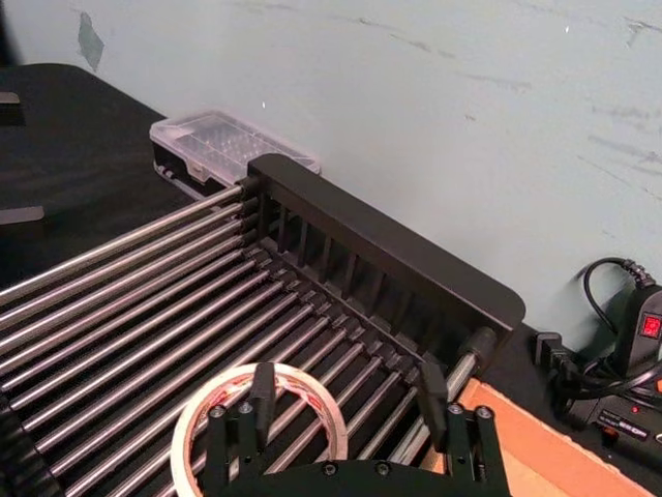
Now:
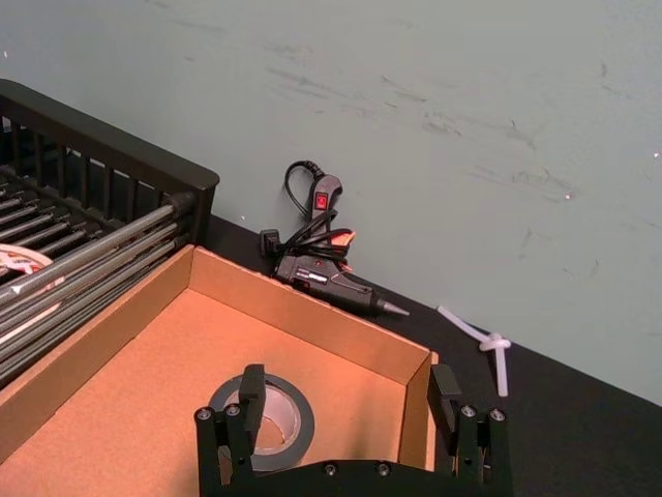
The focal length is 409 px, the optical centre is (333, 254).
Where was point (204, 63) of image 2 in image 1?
[491, 124]
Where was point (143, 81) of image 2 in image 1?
[405, 139]
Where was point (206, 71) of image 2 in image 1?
[492, 134]
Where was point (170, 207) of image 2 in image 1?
[472, 357]
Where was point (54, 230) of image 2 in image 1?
[316, 328]
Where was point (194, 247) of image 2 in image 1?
[479, 383]
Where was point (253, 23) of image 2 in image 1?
[583, 77]
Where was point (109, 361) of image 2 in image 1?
out of view
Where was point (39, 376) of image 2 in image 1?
out of view
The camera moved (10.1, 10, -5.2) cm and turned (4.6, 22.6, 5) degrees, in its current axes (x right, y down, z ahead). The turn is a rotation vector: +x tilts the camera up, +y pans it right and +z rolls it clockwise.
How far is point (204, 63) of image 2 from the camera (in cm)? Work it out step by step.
In image 1: (491, 124)
Lens distortion: small
With the camera's turn undone = (491, 124) rotated by (-4.6, -22.6, -5) degrees = (312, 161)
Disparity in x = 312 - 204 = 108 px
Pixels from centre = 312 - 333 = -21 px
Depth = (focal length * move right - pixels from centre * move ahead) / disparity = (409 * 10.1 - (-21) * (-5.2)) / 108 = (4130.9 - 109.2) / 108 = 4021.7 / 108 = 37.2 cm
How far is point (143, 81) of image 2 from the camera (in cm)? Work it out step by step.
In image 1: (405, 139)
Lens distortion: small
With the camera's turn undone = (405, 139) rotated by (-4.6, -22.6, -5) degrees = (233, 174)
Disparity in y = 174 - 81 = 93 px
Pixels from centre = 174 - 254 = -80 px
Depth = (focal length * move down - pixels from centre * move ahead) / disparity = (409 * 10 - (-80) * (-5.2)) / 93 = (4090 - 416) / 93 = 3674 / 93 = 39.5 cm
